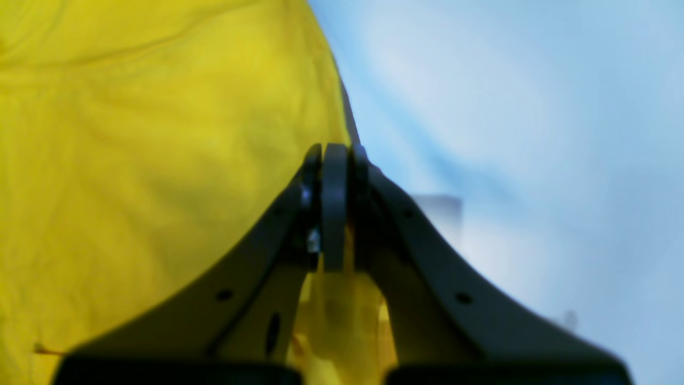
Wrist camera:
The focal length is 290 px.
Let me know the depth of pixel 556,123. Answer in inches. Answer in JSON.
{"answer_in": 5.2}
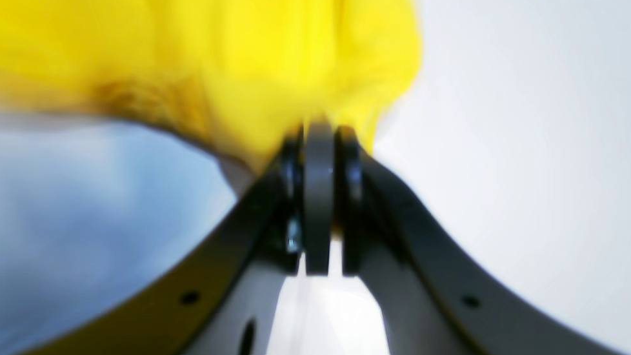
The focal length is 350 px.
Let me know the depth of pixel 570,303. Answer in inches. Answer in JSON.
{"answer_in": 9.3}
